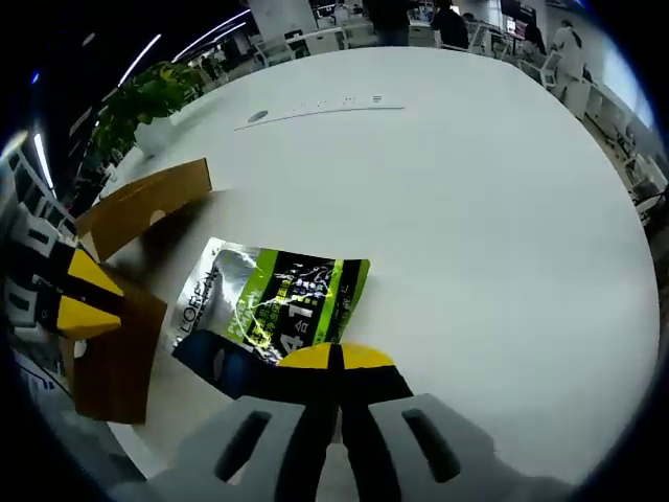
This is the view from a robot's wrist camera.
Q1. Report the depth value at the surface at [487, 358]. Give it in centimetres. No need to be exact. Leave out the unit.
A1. 10

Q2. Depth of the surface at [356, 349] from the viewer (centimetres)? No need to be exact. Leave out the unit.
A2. 9

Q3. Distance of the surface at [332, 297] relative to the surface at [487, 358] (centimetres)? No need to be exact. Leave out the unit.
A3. 11

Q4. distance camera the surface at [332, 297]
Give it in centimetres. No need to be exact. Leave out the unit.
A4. 14

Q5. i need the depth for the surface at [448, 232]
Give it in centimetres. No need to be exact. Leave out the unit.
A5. 14

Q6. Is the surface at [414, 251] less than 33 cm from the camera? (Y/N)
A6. Y

